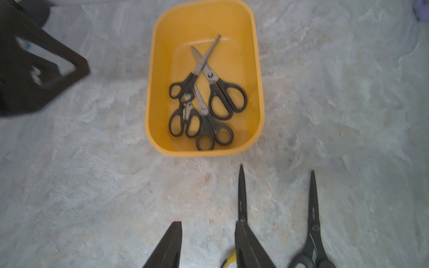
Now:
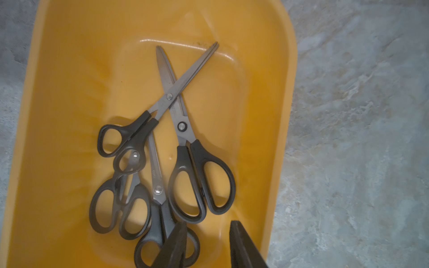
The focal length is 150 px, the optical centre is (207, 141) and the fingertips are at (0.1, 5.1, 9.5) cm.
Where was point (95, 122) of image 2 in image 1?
[166, 86]
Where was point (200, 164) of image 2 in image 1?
[223, 87]
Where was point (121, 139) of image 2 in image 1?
[180, 89]
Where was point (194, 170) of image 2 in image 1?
[221, 91]
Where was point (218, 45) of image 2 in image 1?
[221, 35]
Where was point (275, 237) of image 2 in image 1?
[280, 123]
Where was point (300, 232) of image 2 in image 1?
[297, 116]
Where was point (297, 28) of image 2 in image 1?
[260, 18]
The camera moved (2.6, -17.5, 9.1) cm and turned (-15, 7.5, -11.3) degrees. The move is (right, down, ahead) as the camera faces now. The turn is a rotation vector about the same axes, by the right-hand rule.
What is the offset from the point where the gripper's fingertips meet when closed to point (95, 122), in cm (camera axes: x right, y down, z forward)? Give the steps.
Same point in image 1: (166, 86)
Lens distortion: small
Without the rotation = (166, 86) rotated by (15, -7.5, 11.3) degrees = (154, 20)
Disparity in y = 20 - 122 = -102 px
Pixels from centre = 20 - 141 = -121 px
Depth = (focal length · move down - pixels from centre · move ahead) / disparity = (150 · (-17.5) - (-121) · 9.1) / (-102) = (-2625 - (-1101.1)) / (-102) = -1523.9 / (-102) = 14.9 cm
Right of the camera = (x - centre x) · depth / focal length = (95 - 207) · 14.9 / 150 = -11.1 cm
Down from the camera = (y - centre y) · depth / focal length = (122 - 141) · 14.9 / 150 = -1.9 cm
From the fingertips = (right, down, depth) - fingertips = (-11.1, -1.9, 14.9) - (0.1, 5.1, 9.5) = (-11.2, -7.0, 5.4) cm
Is that point where the fingertips would close? no
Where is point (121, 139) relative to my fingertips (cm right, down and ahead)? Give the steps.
Same point in image 1: (180, 89)
Lens distortion: small
Without the rotation = (180, 89) rotated by (15, -7.5, 11.3) degrees = (171, 29)
Disparity in y = 29 - 139 = -110 px
Pixels from centre = 29 - 141 = -112 px
Depth = (focal length · move down - pixels from centre · move ahead) / disparity = (150 · (-17.5) - (-112) · 9.1) / (-110) = (-2625 - (-1019.2)) / (-110) = -1605.8 / (-110) = 14.6 cm
Right of the camera = (x - centre x) · depth / focal length = (121 - 207) · 14.6 / 150 = -8.4 cm
Down from the camera = (y - centre y) · depth / focal length = (139 - 141) · 14.6 / 150 = -0.2 cm
From the fingertips = (right, down, depth) - fingertips = (-8.4, -0.2, 14.6) - (0.1, 5.1, 9.5) = (-8.5, -5.3, 5.1) cm
Is that point where the fingertips would close? no
